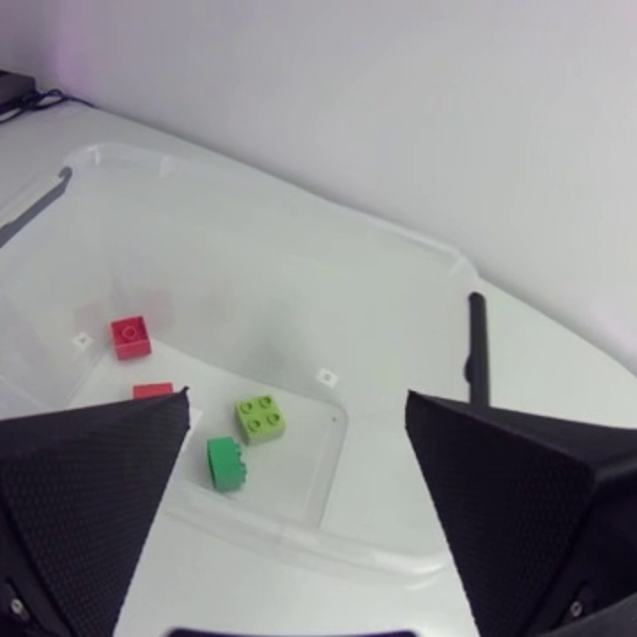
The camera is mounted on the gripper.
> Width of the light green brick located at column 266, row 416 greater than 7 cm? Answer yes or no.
No
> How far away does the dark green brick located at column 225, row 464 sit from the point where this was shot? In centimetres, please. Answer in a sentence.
The photo places the dark green brick located at column 225, row 464 at a depth of 25.9 cm.
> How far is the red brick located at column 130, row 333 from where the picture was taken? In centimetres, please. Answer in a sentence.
The z-distance from the camera to the red brick located at column 130, row 333 is 33.9 cm.
